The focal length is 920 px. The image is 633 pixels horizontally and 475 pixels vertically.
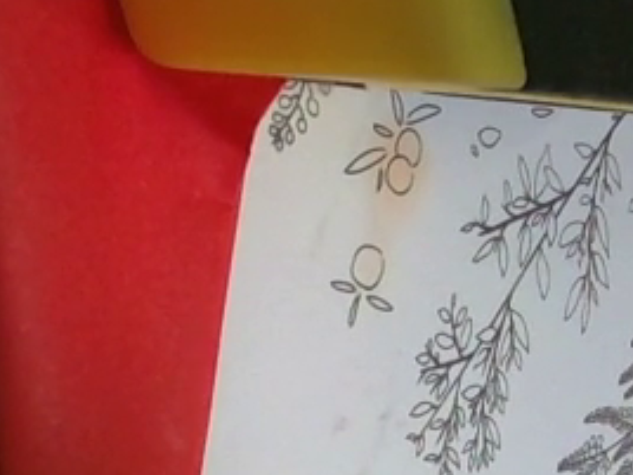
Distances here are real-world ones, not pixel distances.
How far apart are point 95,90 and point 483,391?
0.243 ft

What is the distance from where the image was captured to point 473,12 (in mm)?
62

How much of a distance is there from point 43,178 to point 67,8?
15 mm

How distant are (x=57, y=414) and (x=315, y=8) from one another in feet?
0.134

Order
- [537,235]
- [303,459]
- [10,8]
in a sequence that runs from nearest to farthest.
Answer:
[10,8], [303,459], [537,235]

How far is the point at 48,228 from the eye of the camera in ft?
0.258

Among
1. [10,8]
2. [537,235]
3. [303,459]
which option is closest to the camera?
[10,8]

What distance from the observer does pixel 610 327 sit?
0.158 metres

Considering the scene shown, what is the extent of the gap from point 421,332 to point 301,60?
0.192 ft

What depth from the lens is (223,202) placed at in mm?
95

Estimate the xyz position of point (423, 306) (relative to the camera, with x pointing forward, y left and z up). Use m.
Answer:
(0.122, -0.014, -0.009)

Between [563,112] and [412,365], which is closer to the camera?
[412,365]

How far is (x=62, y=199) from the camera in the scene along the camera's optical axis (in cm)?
8.0

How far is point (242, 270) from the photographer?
99 millimetres

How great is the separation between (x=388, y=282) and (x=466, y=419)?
0.026 m

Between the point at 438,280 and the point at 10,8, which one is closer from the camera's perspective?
the point at 10,8

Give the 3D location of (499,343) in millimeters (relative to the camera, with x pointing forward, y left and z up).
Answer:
(135, -26, -15)

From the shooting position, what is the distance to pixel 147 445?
8.7 cm

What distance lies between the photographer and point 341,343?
11.1cm

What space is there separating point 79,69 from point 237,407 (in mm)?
40

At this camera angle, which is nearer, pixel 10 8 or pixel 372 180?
pixel 10 8

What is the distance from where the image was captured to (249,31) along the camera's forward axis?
0.244 ft

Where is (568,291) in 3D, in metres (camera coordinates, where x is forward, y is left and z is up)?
(0.148, -0.038, -0.009)
